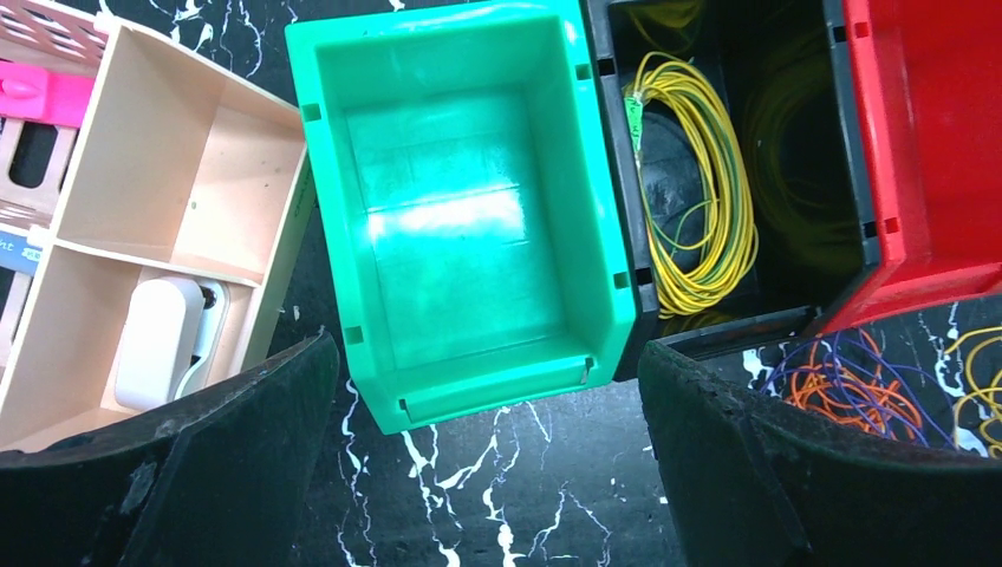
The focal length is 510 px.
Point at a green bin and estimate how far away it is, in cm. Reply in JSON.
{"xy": [460, 201], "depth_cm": 28.2}
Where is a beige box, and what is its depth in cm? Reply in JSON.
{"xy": [155, 236], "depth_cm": 24.2}
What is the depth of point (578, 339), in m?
0.273
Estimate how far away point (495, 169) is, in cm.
28.4
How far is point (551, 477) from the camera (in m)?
0.296
